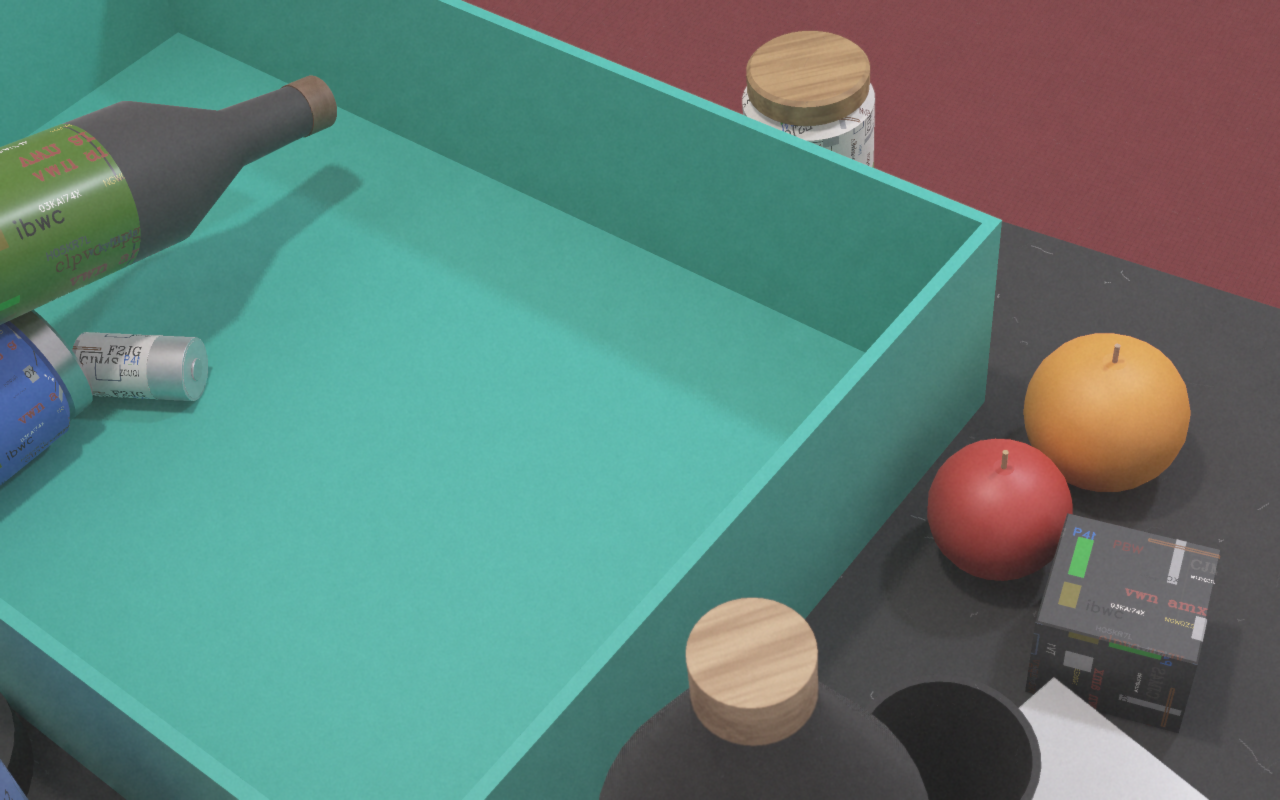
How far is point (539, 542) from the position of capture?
810 millimetres

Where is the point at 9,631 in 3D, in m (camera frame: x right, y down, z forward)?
(-0.244, 0.089, 0.663)

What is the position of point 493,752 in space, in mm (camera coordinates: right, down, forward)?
(-63, 151, 735)

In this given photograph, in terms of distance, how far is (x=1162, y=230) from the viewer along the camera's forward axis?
2284 mm

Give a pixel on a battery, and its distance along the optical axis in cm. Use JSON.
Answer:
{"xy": [143, 365], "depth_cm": 87.1}

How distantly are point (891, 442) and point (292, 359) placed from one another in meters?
0.330

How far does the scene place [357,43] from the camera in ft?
3.250

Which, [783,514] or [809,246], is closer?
[783,514]

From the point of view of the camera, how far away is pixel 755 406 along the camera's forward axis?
856 millimetres

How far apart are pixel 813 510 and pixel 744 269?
206mm

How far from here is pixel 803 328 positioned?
0.890 m

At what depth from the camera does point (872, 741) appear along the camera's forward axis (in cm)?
43.2

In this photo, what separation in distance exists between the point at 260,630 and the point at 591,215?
0.303 meters

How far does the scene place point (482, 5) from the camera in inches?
108.88

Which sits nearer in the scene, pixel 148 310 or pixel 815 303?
pixel 815 303

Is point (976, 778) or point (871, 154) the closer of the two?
point (976, 778)

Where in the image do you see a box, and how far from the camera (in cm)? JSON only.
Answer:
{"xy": [1124, 620], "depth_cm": 69.4}

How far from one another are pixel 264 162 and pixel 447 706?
40.8 centimetres

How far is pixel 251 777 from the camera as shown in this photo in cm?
73.7
